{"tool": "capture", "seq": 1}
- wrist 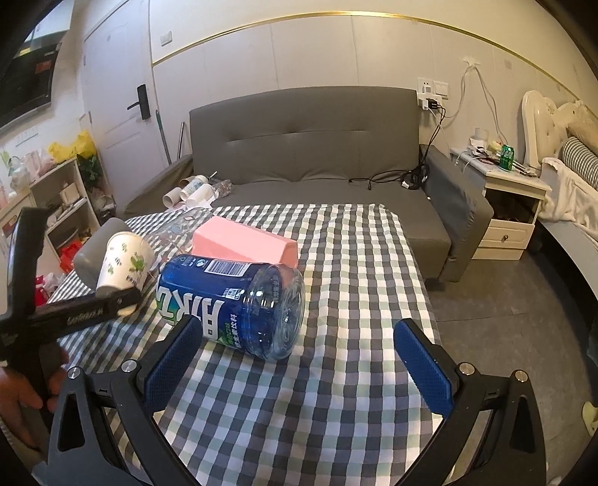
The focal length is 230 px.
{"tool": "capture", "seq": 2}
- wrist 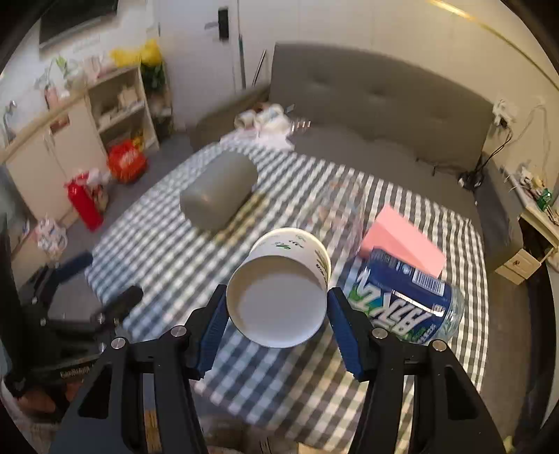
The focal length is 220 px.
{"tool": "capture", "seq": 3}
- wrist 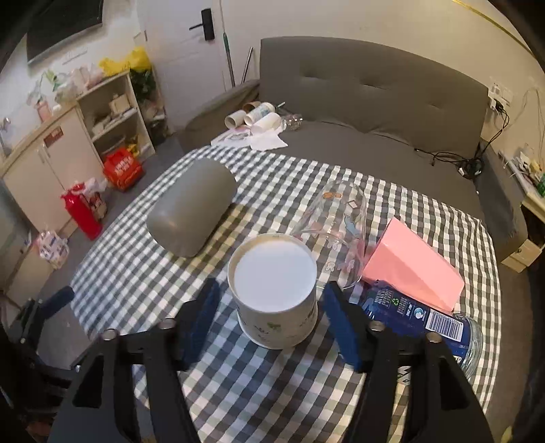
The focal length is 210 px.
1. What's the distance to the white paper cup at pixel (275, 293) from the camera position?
~11.1 cm
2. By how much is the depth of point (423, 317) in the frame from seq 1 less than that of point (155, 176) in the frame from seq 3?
113.3 cm
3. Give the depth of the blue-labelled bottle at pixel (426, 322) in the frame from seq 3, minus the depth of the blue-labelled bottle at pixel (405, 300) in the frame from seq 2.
-4.7 cm
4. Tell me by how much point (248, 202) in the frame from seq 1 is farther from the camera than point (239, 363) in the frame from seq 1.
~73.3 cm
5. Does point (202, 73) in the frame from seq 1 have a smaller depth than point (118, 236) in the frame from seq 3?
no
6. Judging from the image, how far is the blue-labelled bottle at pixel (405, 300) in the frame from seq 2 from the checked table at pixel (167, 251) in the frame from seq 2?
~27.1 cm
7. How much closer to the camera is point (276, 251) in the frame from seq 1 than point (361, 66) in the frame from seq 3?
46.1 cm
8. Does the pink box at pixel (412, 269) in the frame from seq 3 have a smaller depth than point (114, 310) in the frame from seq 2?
no
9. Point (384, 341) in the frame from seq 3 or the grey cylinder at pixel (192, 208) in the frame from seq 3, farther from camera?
the grey cylinder at pixel (192, 208) in the frame from seq 3
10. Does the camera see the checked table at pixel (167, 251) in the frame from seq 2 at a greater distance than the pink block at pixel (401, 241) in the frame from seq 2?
yes
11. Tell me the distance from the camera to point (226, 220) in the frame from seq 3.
~25.8 cm
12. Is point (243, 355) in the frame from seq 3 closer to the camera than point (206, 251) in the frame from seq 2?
yes
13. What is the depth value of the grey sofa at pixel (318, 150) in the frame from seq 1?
~97.1 cm
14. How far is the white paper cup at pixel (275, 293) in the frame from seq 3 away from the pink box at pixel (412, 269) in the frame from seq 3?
~11.3 cm
